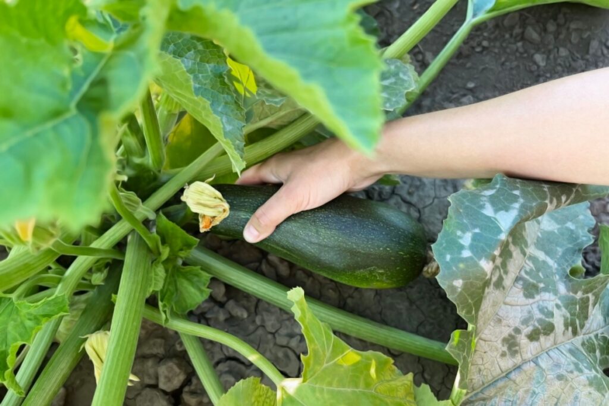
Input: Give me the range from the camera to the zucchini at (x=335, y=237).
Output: Approximately 86.2 centimetres.
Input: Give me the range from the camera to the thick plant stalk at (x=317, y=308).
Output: Approximately 88.4 centimetres.
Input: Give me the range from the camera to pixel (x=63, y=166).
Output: Approximately 49.8 centimetres.
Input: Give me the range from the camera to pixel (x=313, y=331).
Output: Approximately 72.0 centimetres.
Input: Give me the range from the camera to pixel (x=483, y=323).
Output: Approximately 77.9 centimetres.
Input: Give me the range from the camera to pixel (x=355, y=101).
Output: Approximately 48.3 centimetres.
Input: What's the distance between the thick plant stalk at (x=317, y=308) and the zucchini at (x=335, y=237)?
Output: Approximately 8.1 centimetres.
